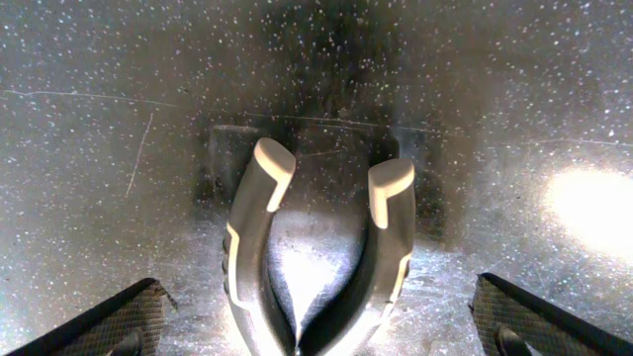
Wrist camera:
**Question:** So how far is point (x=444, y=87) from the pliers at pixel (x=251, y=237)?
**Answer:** 0.068 m

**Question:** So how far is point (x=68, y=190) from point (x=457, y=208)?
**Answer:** 0.123 m

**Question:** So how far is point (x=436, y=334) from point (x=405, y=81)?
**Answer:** 0.098 m

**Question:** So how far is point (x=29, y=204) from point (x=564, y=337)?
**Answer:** 0.148 m

